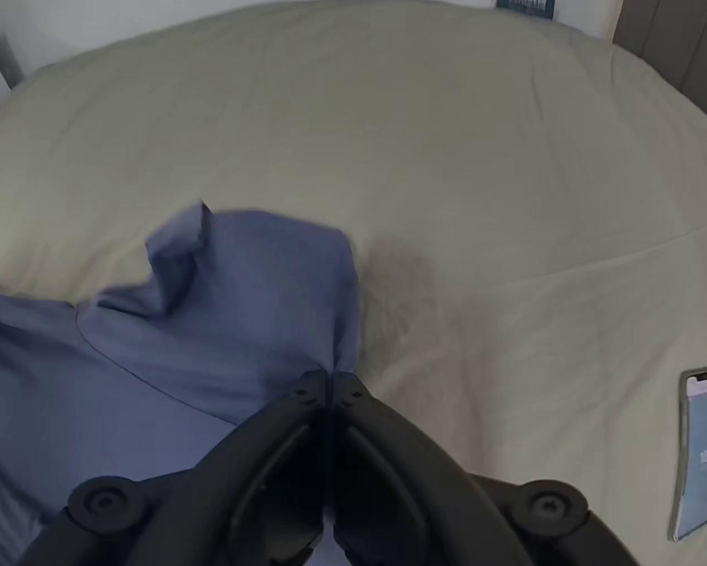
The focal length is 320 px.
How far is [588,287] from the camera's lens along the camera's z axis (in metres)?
0.204

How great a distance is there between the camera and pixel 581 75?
0.349m

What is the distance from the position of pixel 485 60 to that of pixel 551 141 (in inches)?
7.49

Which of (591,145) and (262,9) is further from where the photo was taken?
(262,9)

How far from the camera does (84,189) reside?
257mm

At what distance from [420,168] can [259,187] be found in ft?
0.453

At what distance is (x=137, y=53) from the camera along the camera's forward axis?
0.452 metres

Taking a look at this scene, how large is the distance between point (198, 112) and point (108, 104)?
22.0 centimetres

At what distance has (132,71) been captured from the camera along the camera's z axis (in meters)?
0.402

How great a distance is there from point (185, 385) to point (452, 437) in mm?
161

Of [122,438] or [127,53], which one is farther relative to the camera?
[127,53]

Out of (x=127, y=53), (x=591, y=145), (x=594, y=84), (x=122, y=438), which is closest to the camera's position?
(x=122, y=438)

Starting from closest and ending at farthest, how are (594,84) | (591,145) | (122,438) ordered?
(122,438) → (591,145) → (594,84)

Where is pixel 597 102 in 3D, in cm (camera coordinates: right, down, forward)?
(35.1, -23.6, 31.1)

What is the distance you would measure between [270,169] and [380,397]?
203 mm

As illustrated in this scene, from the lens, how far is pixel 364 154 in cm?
26.3

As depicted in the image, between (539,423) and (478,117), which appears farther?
(478,117)

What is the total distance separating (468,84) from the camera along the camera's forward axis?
1.049 feet

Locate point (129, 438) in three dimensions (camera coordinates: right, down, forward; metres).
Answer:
(-0.149, 0.113, 0.167)

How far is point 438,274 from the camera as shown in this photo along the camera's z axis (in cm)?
21.3

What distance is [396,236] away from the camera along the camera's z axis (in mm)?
226

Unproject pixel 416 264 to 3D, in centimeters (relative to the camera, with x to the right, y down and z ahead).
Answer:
(4.4, -1.2, 21.7)

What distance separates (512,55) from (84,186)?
0.623 m
